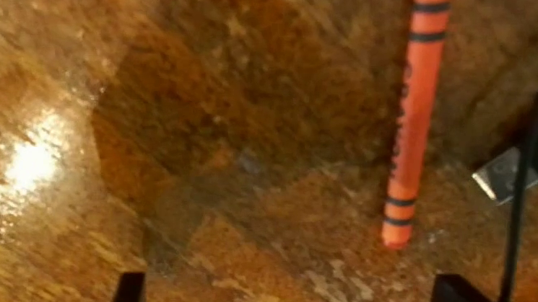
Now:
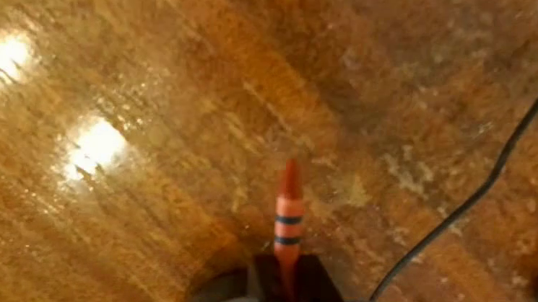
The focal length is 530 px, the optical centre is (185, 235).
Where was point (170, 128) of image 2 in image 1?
[17, 255]
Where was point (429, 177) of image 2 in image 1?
[367, 295]
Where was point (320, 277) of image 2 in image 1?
on the gripper
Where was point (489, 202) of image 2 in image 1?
out of view
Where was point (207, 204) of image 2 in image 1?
out of view
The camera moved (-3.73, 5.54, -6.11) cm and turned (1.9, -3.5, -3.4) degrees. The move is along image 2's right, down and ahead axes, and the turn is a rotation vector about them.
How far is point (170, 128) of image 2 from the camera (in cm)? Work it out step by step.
Match in image 1: (17, 255)
Lens distortion: small
With the camera's turn undone = (17, 255) rotated by (-1.9, 3.5, 3.4) degrees = (50, 263)
Shift in y = 263 - 128 = 135 px
Pixels from centre = 263 - 235 = 28 px
Depth = (focal length * move down - pixels from centre * move ahead) / shift = (530 * 5.54 - 28 * (-6.11)) / 135 = (2936.2 - (-171.08)) / 135 = 3107.28 / 135 = 23.0 cm
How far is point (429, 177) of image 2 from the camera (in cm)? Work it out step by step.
Match in image 1: (367, 295)
Lens distortion: small
With the camera's turn undone = (367, 295) rotated by (-1.9, 3.5, 3.4) degrees = (400, 326)
Shift in y = 326 - 177 = 149 px
Pixels from centre = 326 - 235 = 91 px
Depth = (focal length * move down - pixels from centre * move ahead) / shift = (530 * 5.54 - 91 * (-6.11)) / 149 = (2936.2 - (-556.01)) / 149 = 3492.21 / 149 = 23.4 cm
